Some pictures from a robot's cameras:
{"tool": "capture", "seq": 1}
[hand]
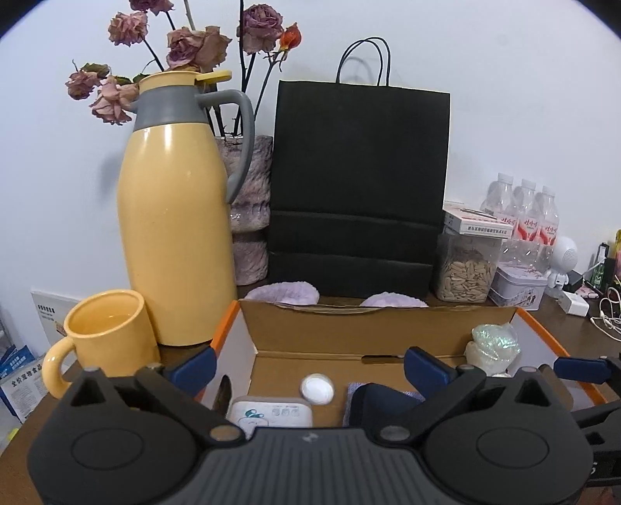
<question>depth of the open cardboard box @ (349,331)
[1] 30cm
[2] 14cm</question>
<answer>[1] 30cm</answer>
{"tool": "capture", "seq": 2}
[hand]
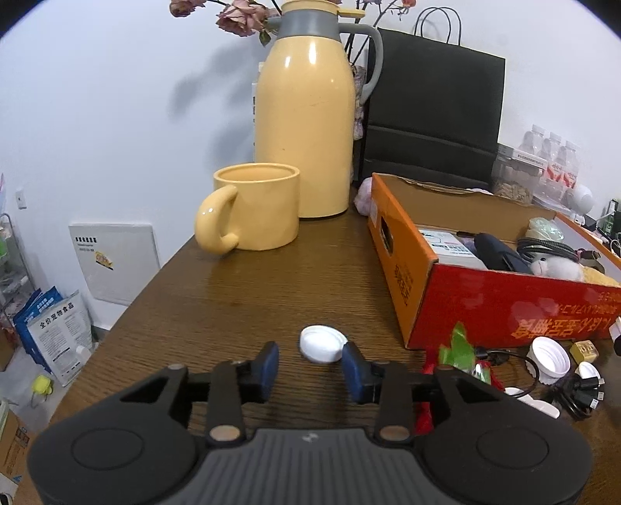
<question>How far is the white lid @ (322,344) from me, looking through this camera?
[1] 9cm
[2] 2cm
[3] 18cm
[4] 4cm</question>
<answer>[3] 18cm</answer>
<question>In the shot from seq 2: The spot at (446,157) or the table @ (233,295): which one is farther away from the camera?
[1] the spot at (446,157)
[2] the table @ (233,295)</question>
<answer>[1] the spot at (446,157)</answer>
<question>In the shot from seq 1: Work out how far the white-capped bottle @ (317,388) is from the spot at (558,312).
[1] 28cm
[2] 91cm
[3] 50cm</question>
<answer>[3] 50cm</answer>
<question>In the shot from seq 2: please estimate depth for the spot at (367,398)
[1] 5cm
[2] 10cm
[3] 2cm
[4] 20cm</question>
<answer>[2] 10cm</answer>
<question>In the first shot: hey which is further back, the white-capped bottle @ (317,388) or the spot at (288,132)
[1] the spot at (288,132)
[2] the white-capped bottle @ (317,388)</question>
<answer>[1] the spot at (288,132)</answer>
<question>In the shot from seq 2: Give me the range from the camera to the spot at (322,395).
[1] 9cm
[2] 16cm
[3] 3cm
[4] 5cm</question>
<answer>[2] 16cm</answer>
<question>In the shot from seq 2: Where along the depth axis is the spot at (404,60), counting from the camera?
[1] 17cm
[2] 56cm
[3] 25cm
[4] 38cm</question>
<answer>[4] 38cm</answer>
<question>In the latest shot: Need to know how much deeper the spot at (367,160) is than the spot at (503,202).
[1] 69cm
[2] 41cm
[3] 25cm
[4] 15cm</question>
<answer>[4] 15cm</answer>
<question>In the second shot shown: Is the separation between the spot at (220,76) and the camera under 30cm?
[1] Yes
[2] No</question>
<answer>[2] No</answer>
